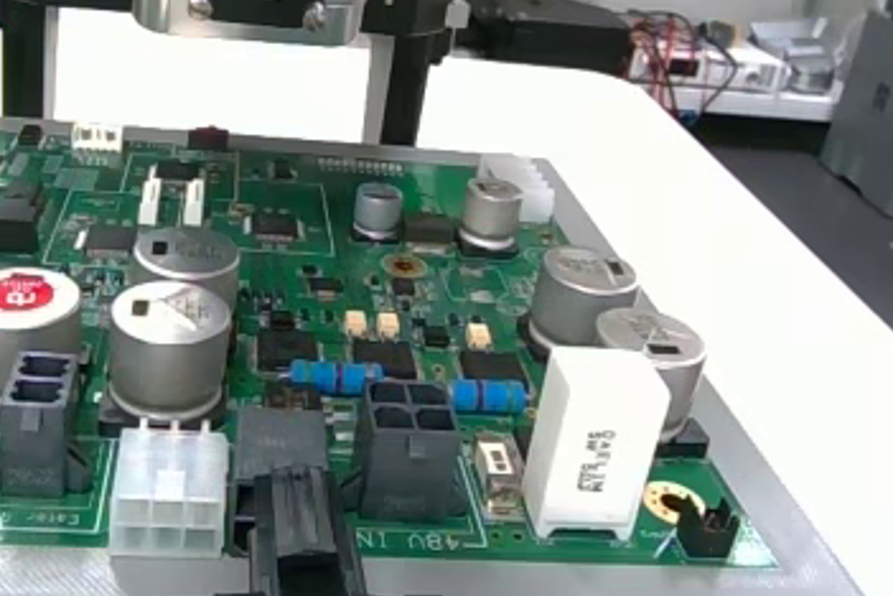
the white block at pixel (596,444), width
(in centimeters) Leave out the unit.
1.6

Measure longest side of the white block at pixel (596,444). (in centimeters) Leave out the unit.
2.6

Between the white block at pixel (596,444) and the board at pixel (75,194), what's the distance in centimeters? Leave out the unit.
13.2

From this vantage point, how far off is the board at pixel (75,194) in centimeters? Leave out the unit.
22.5

